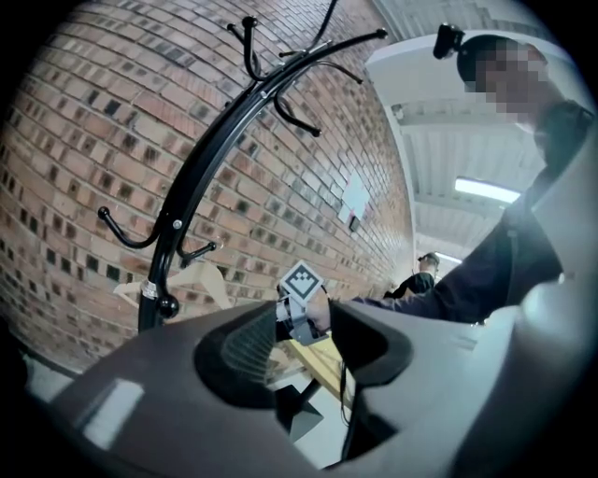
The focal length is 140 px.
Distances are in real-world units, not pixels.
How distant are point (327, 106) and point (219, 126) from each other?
625 millimetres

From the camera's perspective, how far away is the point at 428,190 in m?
1.954

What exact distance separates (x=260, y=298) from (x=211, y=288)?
0.218 m

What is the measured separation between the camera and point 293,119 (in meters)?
0.222

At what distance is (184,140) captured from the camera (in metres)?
0.275

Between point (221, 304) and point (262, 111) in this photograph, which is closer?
point (262, 111)

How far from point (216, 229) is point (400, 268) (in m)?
3.470

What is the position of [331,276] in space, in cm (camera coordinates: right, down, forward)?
(20.1, 28.1, 88.0)

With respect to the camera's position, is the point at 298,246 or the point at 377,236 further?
the point at 377,236

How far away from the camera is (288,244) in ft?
1.950

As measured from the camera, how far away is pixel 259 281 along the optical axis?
1.801 feet

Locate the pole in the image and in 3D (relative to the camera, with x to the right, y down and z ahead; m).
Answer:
(192, 177), at (-0.147, -0.077, 0.157)

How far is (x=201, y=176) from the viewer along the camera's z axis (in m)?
0.162

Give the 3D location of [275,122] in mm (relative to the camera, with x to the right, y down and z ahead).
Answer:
(-89, -393, 417)

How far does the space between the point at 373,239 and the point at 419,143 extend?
4.878 ft

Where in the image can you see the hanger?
(187,277)

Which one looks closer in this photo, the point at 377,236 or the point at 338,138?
the point at 338,138

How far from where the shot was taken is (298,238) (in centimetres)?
62.1

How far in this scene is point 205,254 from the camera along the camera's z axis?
39.5 cm
